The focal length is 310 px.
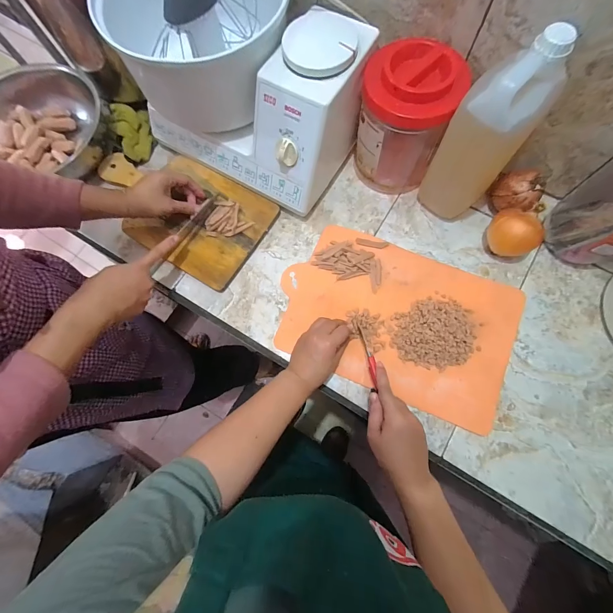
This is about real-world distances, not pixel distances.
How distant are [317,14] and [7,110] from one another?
2.135ft

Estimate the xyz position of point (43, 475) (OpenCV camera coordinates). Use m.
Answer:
(-0.726, 0.466, 0.858)

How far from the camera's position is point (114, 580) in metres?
0.20

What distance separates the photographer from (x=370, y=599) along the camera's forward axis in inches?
8.76

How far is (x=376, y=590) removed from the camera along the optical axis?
0.23m

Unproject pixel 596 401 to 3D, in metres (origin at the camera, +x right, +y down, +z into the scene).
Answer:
(0.431, 0.141, 0.462)

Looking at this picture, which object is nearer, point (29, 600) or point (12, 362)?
point (29, 600)

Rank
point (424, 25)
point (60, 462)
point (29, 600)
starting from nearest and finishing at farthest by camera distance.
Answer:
1. point (29, 600)
2. point (424, 25)
3. point (60, 462)

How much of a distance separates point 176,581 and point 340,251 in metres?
0.44

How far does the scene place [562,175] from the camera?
50.8cm

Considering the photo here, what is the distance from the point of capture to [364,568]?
0.783ft

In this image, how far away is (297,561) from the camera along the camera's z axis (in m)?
0.23

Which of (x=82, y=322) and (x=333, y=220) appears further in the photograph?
(x=333, y=220)

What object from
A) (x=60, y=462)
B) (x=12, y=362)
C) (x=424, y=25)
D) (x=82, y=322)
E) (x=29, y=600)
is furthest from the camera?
(x=60, y=462)

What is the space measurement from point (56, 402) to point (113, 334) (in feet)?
0.64

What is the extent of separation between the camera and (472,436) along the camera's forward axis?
0.45m

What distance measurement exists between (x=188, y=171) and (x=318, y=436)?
1027mm

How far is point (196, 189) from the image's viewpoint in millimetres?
544

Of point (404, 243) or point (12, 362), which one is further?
point (404, 243)

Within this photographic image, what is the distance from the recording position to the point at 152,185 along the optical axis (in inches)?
19.48

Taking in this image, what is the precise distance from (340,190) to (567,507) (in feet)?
1.95

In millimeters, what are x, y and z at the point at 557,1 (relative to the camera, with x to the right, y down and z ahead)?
(283, -343, 349)

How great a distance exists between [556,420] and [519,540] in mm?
965
